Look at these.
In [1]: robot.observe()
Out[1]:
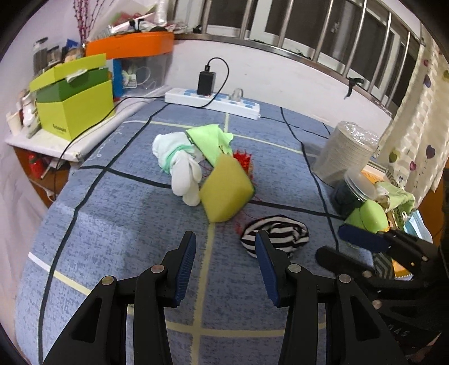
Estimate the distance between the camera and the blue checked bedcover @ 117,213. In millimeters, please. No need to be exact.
169 millimetres
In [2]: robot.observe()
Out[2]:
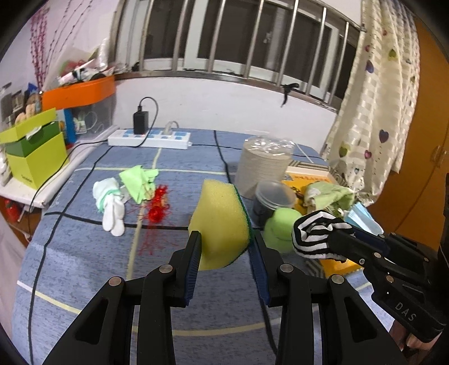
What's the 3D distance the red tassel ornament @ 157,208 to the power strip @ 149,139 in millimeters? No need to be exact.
273 millimetres
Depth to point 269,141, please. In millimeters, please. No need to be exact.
295 millimetres
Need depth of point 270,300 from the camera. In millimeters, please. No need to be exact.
63 millimetres
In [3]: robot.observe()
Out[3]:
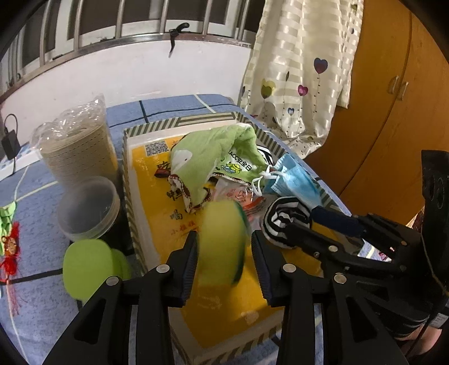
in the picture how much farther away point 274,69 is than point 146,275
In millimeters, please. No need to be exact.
403 millimetres
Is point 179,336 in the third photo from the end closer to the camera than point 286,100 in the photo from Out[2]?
Yes
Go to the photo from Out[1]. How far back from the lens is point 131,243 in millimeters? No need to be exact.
151 millimetres
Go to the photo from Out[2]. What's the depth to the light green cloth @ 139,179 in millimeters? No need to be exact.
303 millimetres
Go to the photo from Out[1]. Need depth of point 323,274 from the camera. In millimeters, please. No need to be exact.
162 millimetres
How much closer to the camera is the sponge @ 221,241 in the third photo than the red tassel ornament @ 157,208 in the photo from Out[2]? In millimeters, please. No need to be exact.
169 millimetres
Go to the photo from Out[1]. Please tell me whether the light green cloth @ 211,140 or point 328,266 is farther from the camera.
The light green cloth @ 211,140
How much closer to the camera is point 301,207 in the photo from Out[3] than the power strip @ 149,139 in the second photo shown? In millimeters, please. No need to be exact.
282 millimetres
